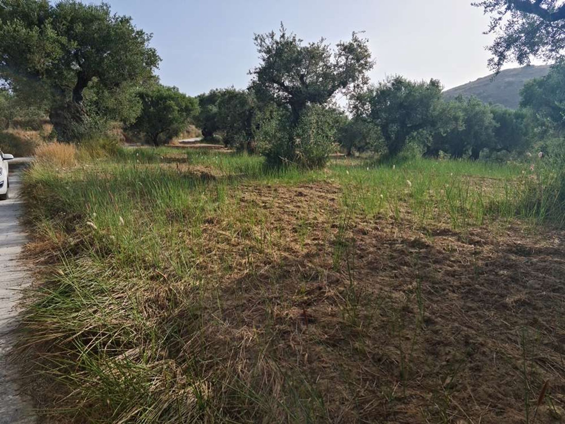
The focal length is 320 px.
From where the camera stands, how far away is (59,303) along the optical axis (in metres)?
2.30

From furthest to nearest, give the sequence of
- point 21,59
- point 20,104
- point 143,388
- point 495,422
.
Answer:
1. point 20,104
2. point 21,59
3. point 143,388
4. point 495,422

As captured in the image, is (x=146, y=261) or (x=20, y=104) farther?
(x=20, y=104)

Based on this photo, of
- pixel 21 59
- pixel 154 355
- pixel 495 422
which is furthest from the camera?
pixel 21 59

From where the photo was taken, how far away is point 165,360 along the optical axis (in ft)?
5.88

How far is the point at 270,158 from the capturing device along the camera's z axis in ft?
25.5

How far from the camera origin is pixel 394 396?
139 cm

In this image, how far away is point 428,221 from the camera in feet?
11.8

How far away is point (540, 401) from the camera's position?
1.17 metres

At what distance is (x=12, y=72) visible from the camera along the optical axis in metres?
12.5

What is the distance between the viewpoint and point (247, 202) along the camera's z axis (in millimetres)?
4566

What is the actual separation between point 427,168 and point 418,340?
26.2ft

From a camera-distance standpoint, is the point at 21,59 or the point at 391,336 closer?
the point at 391,336

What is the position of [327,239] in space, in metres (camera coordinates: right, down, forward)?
(0.45, 0.28, 3.13)

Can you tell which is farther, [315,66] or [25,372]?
[315,66]

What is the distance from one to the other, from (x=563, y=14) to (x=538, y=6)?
46 cm

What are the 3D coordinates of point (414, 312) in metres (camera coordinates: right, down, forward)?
(0.80, 0.61, 1.92)

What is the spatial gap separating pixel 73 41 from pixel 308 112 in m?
10.6

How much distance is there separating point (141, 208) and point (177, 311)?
2346 millimetres

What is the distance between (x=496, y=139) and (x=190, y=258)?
2772 centimetres

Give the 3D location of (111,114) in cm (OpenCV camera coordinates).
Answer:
(-889, -507, 1636)

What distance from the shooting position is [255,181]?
6.05 meters

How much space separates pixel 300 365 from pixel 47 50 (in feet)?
51.2
